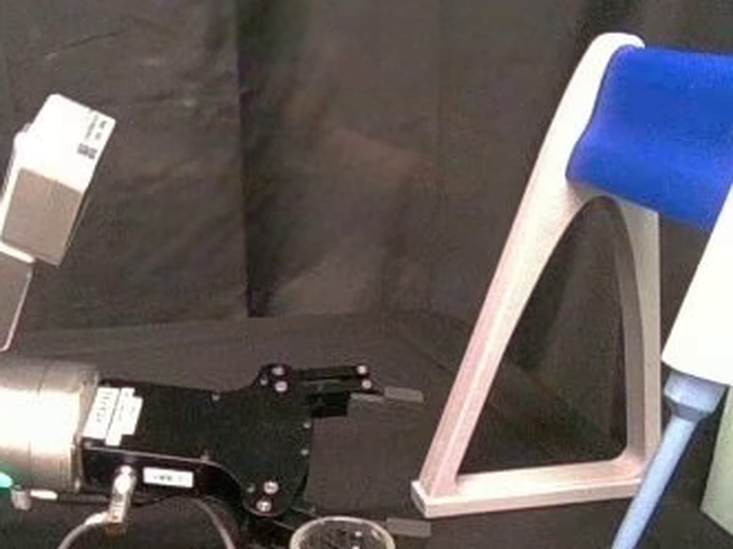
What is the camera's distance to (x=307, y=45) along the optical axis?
77.9cm

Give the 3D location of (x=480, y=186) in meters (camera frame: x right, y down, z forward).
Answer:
(0.106, -0.082, 0.861)

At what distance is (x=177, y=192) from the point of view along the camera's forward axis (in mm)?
761

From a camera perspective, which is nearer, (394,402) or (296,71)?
(394,402)

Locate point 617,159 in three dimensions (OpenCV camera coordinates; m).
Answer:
(0.120, -0.054, 0.443)

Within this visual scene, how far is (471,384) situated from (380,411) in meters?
0.11

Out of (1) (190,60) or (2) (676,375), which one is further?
(1) (190,60)

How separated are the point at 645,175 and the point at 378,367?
364 mm

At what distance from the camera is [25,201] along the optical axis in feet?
0.89

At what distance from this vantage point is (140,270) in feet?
2.54

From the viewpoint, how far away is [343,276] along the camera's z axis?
86.0cm

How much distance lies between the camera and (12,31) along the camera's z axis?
2.237 ft

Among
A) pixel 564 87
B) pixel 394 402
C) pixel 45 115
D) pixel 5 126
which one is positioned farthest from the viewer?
pixel 564 87

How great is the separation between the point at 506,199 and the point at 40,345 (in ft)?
1.50

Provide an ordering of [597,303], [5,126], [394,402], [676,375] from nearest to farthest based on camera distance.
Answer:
[676,375] → [394,402] → [5,126] → [597,303]

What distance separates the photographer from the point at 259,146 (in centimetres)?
79.0

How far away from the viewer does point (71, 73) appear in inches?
27.72

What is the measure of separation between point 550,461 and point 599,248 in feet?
1.19

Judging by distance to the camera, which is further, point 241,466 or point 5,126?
point 5,126

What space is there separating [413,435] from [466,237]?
30.1 centimetres

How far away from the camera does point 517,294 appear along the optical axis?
496 millimetres

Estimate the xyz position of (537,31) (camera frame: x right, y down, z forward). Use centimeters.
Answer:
(15.0, -21.4, 82.3)

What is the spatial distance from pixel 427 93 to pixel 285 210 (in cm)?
16.5
